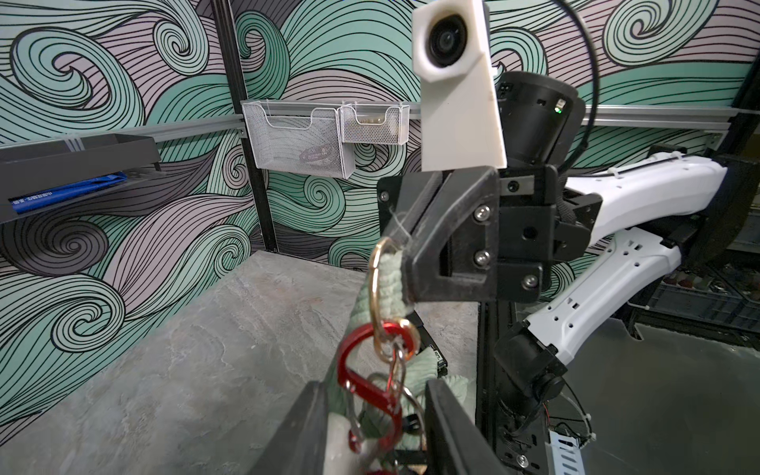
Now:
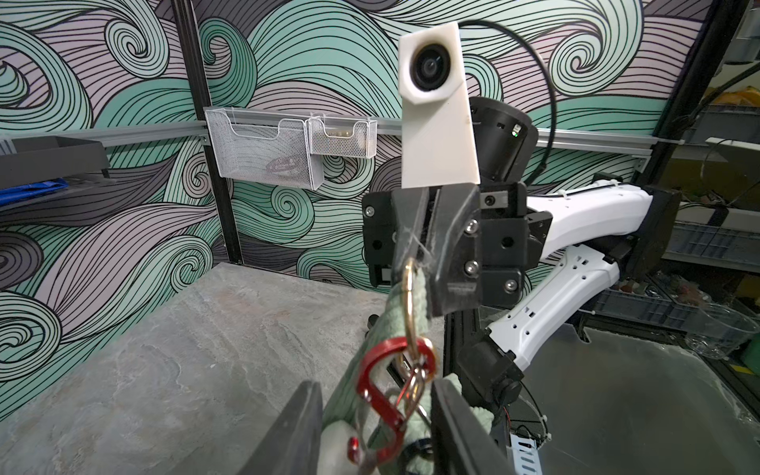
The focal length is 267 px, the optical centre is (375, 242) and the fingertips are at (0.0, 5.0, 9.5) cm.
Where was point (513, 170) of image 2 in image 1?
[555, 151]
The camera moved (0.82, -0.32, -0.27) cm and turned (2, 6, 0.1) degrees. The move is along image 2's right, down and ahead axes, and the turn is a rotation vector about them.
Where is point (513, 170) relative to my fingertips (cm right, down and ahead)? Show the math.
Same point in image 1: (555, 151)
Lens distortion: small
Without the rotation = (555, 151) rotated by (-2, -6, -0.1) degrees = (515, 166)
Parallax in y = 166 − 170 = -4 px, too small to triangulate
Depth by eye ≈ 22.5 cm
Right of the camera ≈ 11.7 cm
Down from the camera ≈ -5.7 cm
Offset = (right, down, depth) − fingertips = (11.7, -5.7, 22.5) − (0.0, 5.0, 9.5) = (11.7, -10.7, 13.0) cm
Would the fingertips close on that exact spot? no
